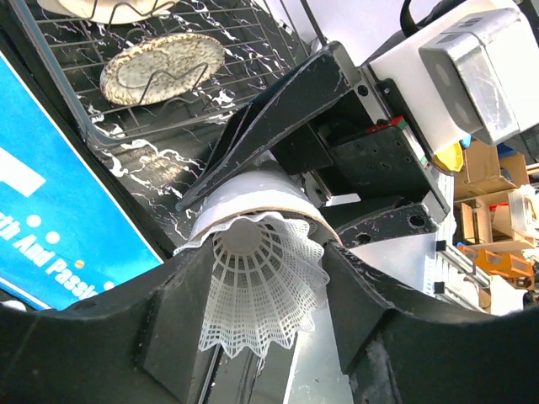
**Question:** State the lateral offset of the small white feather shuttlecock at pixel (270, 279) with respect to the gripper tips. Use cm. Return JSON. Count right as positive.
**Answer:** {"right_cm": 0.2}

